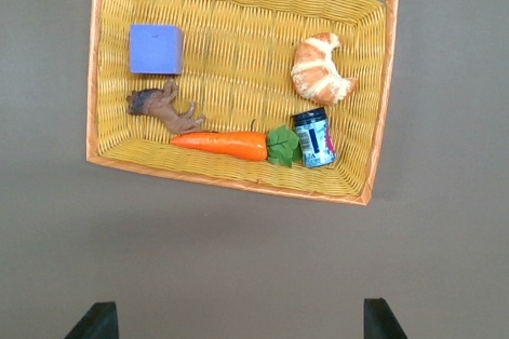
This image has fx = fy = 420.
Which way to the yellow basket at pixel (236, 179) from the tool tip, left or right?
left
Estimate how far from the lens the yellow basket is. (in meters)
0.574 m
